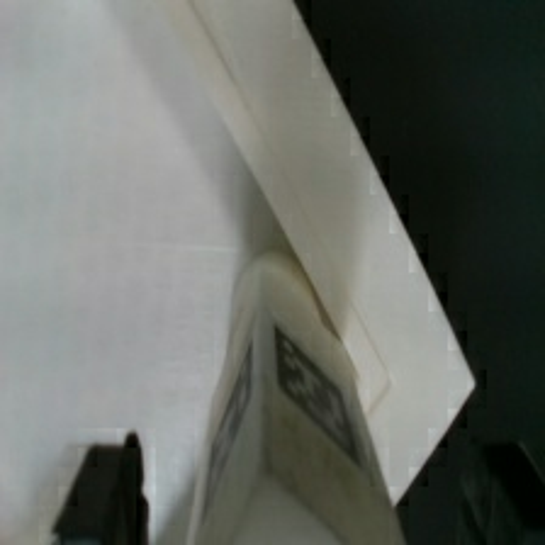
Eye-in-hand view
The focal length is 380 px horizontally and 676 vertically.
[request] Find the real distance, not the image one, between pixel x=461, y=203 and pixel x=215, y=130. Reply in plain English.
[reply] The distance is about 3.6 inches.
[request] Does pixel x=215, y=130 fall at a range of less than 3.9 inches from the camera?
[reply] no
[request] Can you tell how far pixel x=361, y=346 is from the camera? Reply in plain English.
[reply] 4.7 inches or so.
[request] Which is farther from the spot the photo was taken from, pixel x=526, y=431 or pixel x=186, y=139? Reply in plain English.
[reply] Pixel x=526, y=431 sits farther back.
